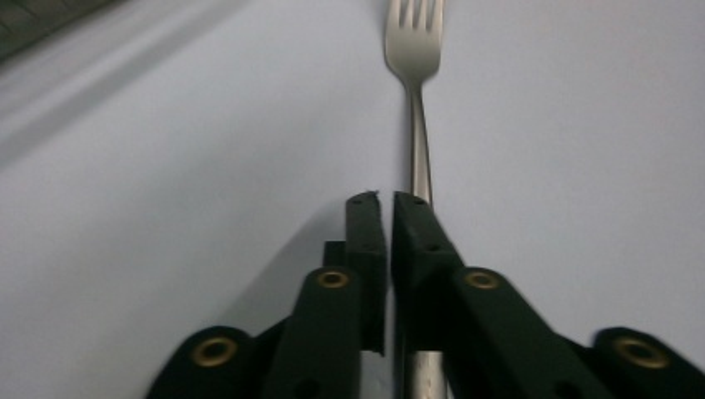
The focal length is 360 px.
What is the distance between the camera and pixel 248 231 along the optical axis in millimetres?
113

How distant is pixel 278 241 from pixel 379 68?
8.0 centimetres

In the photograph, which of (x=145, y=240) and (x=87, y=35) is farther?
(x=87, y=35)

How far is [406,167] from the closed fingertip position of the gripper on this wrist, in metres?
0.026

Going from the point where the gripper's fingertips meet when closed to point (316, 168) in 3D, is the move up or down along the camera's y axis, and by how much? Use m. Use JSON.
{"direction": "up", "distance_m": 0.018}

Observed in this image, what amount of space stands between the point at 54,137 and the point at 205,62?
5.6cm

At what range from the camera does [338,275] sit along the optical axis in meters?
0.071

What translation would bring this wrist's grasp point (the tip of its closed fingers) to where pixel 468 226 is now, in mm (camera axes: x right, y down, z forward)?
(29, 2, 9)

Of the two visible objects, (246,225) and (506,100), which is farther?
(506,100)

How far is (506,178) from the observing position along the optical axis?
13.1cm

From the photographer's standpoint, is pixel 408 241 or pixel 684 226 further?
pixel 684 226

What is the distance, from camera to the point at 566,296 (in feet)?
0.382

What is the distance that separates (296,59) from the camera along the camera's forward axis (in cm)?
14.1

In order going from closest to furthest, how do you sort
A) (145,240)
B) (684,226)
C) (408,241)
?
(408,241), (145,240), (684,226)

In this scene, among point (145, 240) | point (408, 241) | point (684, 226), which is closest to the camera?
point (408, 241)

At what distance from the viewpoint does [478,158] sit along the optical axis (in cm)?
13.3

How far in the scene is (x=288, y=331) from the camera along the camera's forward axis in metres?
0.056

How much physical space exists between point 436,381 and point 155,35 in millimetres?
153

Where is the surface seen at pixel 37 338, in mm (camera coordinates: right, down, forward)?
(-84, 37, 95)

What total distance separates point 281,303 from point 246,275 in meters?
0.014

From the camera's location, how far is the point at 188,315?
102 millimetres

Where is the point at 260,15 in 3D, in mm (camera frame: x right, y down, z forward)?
(-38, -76, 148)

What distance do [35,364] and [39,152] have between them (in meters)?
0.065

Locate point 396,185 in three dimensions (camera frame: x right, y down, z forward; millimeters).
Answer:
(15, -5, 124)

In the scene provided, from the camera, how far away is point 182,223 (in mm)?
112

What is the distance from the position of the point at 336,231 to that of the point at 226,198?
0.037 metres

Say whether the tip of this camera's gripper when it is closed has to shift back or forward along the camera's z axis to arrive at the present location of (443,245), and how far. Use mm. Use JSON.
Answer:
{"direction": "back", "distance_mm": 36}
